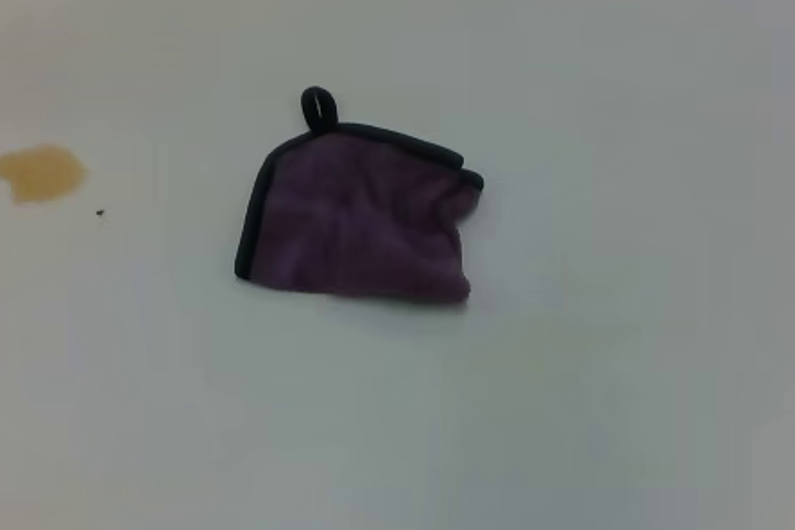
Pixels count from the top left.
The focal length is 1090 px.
A grasp on the stain seen at x=38, y=176 requires a jaw opening of about 4.2 cm.
The rag seen at x=359, y=237 is approximately 11.2 cm in width.
The stain seen at x=38, y=176 is at a depth of 59.0 cm.
Measured from the camera, the rag seen at x=359, y=237 is 56.6 cm away.
